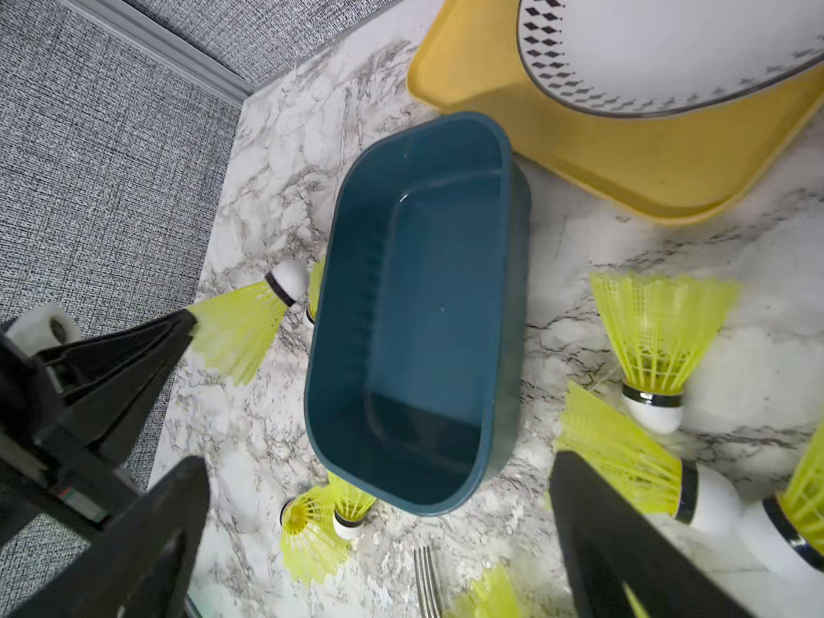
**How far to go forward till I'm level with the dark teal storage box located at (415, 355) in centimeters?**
about 19.9 cm

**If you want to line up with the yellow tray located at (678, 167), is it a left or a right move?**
right

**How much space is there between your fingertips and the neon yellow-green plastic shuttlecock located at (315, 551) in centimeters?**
about 30.2 cm

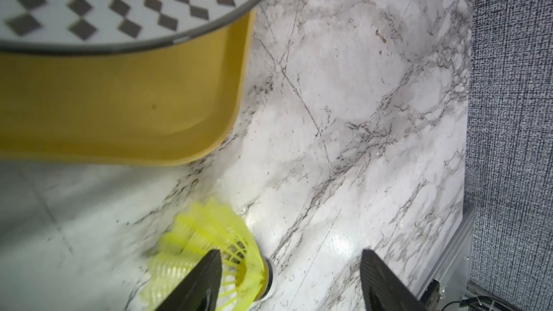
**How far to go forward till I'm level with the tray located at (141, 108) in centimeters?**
about 3.2 cm

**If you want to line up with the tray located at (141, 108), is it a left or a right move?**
left

